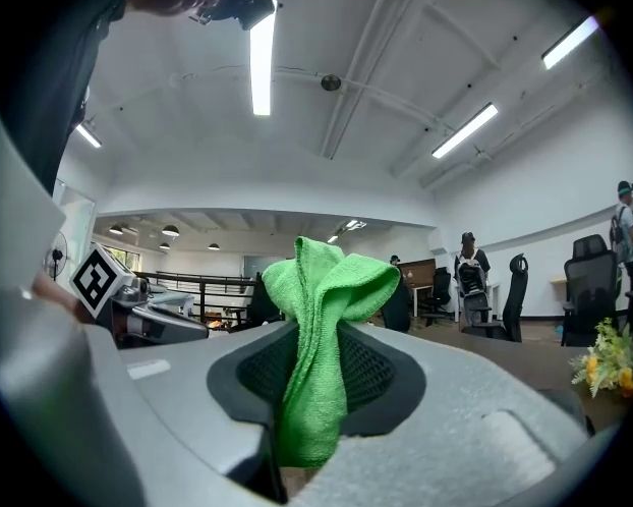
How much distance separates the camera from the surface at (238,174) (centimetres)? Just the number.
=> 229.8
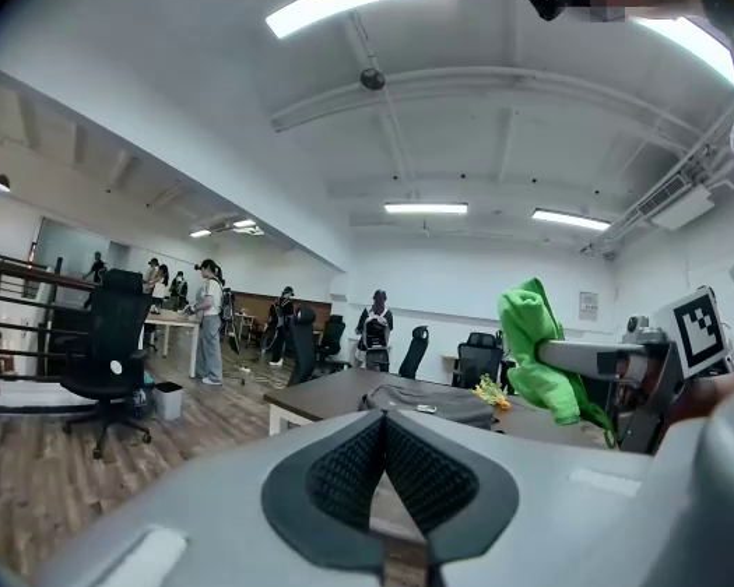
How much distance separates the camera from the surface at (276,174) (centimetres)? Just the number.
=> 252.8
